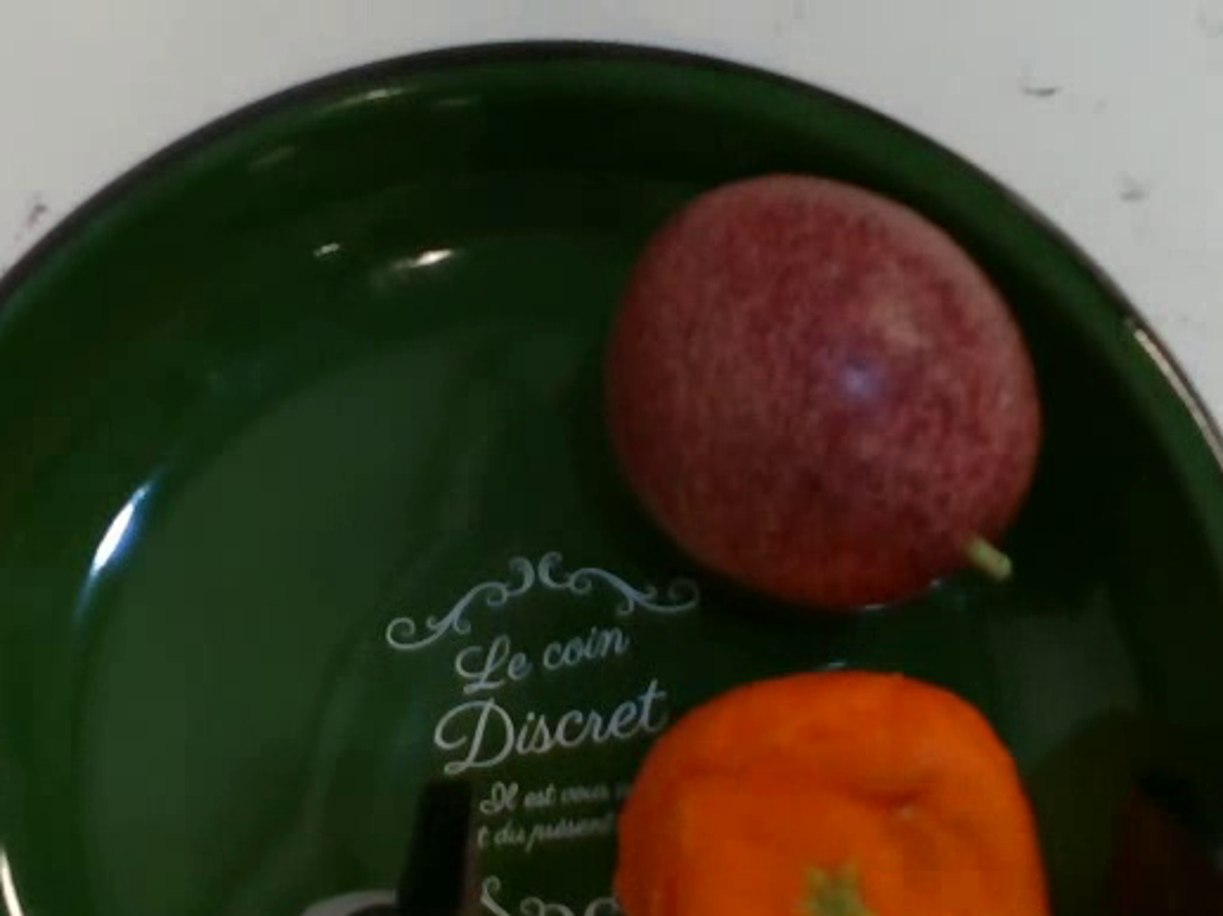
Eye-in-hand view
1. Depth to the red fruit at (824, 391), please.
roughly 19.1 centimeters
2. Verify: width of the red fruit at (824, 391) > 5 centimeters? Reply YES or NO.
YES
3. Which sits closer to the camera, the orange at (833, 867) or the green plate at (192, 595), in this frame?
the orange
